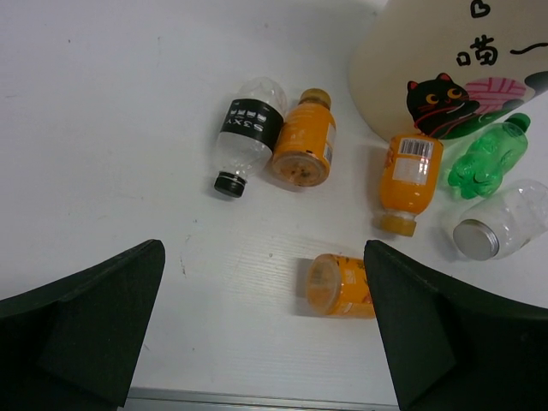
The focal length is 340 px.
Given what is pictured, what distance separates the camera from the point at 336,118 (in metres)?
0.45

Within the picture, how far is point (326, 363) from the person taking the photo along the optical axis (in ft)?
1.21

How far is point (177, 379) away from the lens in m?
0.33

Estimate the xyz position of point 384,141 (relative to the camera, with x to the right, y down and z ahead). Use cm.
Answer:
(14.7, -9.3, 45.5)

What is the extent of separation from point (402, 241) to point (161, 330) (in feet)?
1.00

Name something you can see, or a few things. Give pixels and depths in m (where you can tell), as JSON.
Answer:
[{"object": "silver-capped clear bottle", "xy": [501, 224]}, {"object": "lone orange bottle", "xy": [338, 285], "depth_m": 0.316}, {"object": "green bottle", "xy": [488, 157], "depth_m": 0.433}, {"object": "barcoded orange bottle", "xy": [410, 175], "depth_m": 0.379}, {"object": "black-labelled clear bottle", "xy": [249, 132]}]

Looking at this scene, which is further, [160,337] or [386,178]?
[386,178]

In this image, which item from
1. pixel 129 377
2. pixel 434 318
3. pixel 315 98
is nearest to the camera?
pixel 434 318

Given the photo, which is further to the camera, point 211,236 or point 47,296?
point 211,236

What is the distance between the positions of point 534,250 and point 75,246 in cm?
59.0

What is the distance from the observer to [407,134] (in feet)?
1.28

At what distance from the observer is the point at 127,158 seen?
0.37 meters

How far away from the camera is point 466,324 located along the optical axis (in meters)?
0.07

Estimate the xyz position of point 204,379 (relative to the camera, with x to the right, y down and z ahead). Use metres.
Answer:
(-0.073, 0.173, 0.338)

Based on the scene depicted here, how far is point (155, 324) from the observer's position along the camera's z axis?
339mm

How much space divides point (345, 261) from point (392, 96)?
21.2 centimetres

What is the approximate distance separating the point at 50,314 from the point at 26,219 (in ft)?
1.07

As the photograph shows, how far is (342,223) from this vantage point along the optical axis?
41.2 cm
